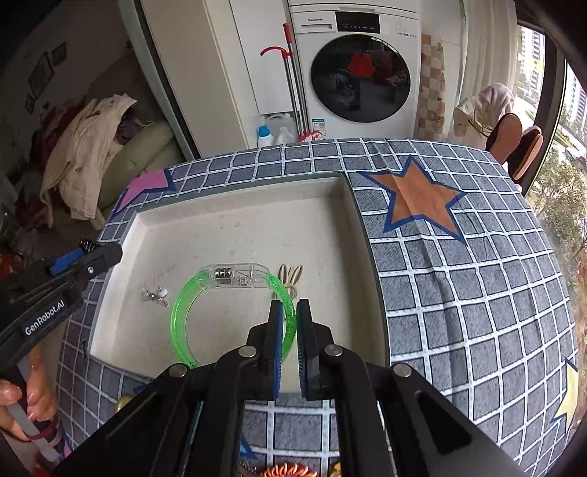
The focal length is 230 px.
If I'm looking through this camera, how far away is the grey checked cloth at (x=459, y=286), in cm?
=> 17.4 cm
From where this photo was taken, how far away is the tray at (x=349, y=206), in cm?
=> 22.8 cm
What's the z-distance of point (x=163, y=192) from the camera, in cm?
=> 34.7 cm
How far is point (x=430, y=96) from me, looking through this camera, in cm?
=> 81.7 cm
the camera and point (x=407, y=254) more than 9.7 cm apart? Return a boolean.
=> true
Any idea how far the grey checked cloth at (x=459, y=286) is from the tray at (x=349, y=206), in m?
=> 0.144 m
